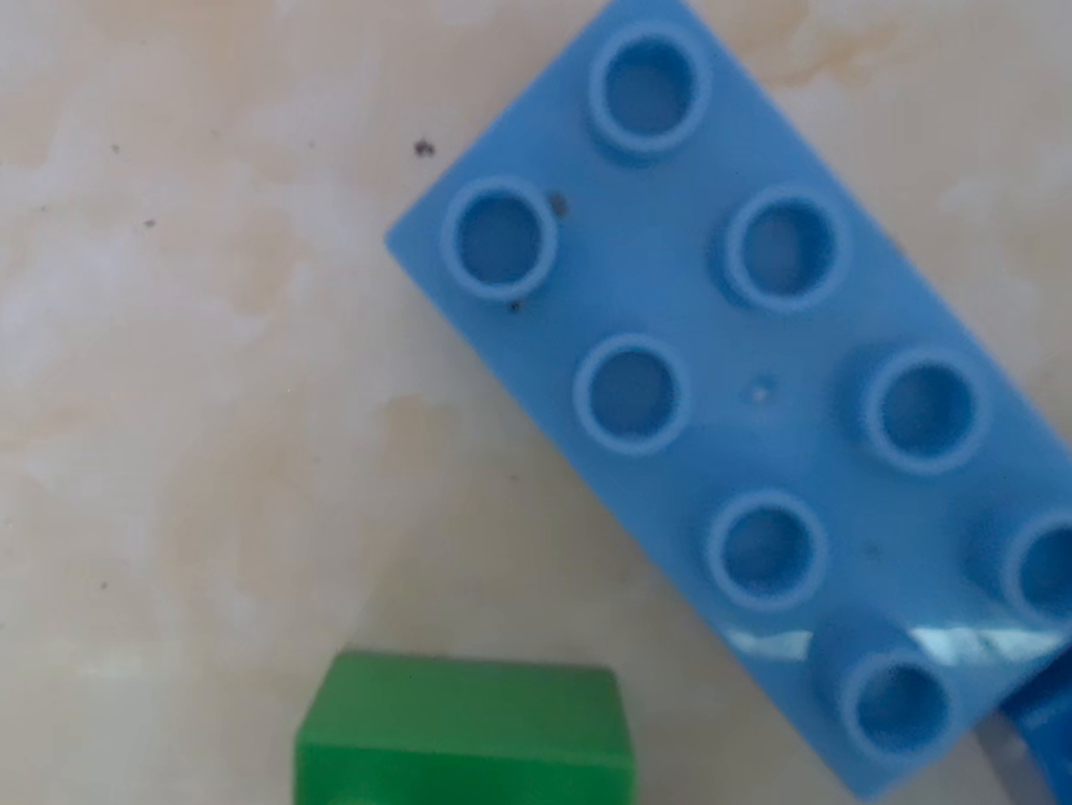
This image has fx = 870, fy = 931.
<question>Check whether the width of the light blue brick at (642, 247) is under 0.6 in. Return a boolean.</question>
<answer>false</answer>
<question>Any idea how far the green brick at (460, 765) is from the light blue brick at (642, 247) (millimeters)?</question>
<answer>The light blue brick at (642, 247) lies at a distance from the green brick at (460, 765) of about 46 mm.</answer>
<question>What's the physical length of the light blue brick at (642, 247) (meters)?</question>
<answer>The physical length of the light blue brick at (642, 247) comes to roughly 0.062 m.</answer>
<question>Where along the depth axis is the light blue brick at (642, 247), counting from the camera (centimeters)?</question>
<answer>The light blue brick at (642, 247) lies at roughly 7.3 cm from the camera.</answer>
